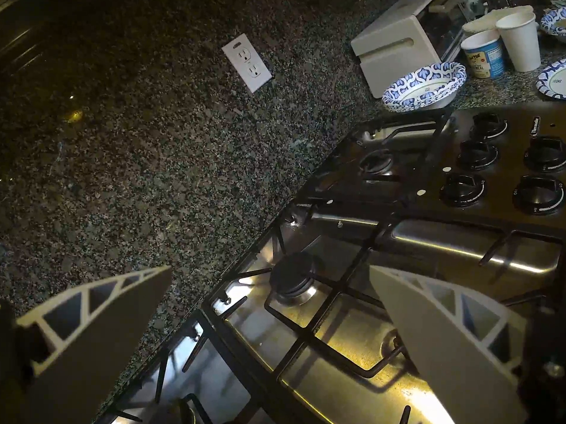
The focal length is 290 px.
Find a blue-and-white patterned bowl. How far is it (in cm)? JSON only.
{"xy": [437, 90], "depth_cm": 52.7}
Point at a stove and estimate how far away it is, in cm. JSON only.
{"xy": [487, 200], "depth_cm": 35.0}
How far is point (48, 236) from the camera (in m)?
0.431
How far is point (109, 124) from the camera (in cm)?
47.4
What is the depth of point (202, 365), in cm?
41.3
